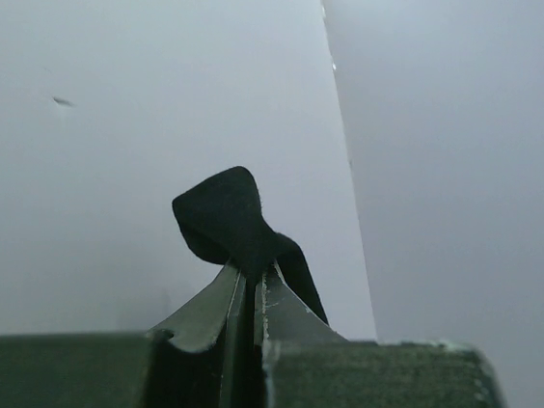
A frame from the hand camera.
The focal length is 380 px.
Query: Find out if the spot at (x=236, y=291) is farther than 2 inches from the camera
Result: yes
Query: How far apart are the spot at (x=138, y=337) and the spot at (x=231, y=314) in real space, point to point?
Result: 2.1 inches
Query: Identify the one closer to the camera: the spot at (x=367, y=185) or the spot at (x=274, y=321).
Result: the spot at (x=274, y=321)
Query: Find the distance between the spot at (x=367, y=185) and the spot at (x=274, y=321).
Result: 17.3 inches
